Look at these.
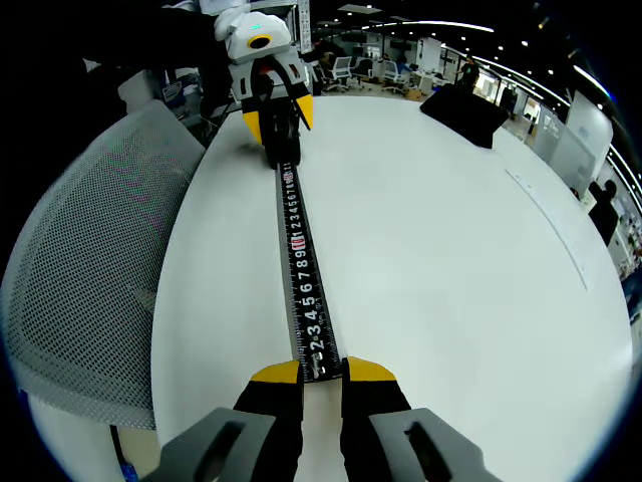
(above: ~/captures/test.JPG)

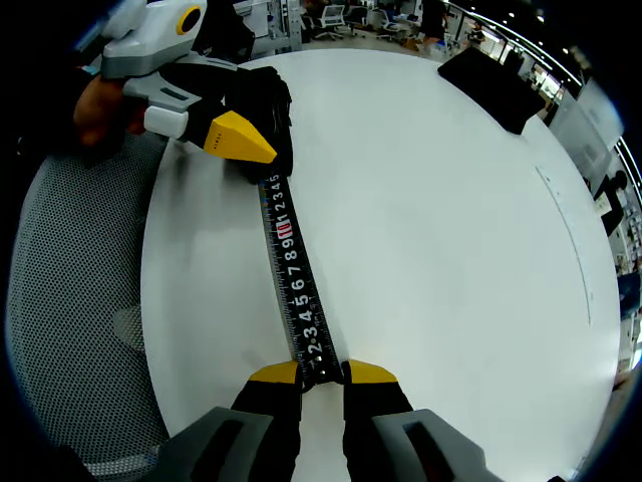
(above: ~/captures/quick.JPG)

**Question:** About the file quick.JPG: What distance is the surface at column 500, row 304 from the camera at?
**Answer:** 13.7 cm

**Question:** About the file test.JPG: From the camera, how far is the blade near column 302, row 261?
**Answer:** 16.4 cm

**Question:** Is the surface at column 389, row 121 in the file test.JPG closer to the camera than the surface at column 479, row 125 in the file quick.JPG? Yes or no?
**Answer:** No

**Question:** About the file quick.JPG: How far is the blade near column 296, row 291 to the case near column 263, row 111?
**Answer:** 13.9 cm

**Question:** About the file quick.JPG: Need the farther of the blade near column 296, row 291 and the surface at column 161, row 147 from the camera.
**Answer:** The surface at column 161, row 147

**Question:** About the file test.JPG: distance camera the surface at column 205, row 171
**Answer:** 26.6 cm

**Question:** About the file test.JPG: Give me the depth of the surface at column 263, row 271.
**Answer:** 16.8 cm

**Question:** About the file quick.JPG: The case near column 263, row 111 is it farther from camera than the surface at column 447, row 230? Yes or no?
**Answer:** No

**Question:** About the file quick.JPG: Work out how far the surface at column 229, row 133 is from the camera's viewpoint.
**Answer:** 11.1 cm

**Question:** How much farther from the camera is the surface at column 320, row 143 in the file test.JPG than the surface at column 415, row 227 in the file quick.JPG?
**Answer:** 13.0 cm

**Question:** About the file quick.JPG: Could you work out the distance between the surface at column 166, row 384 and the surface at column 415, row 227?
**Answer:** 24.7 cm

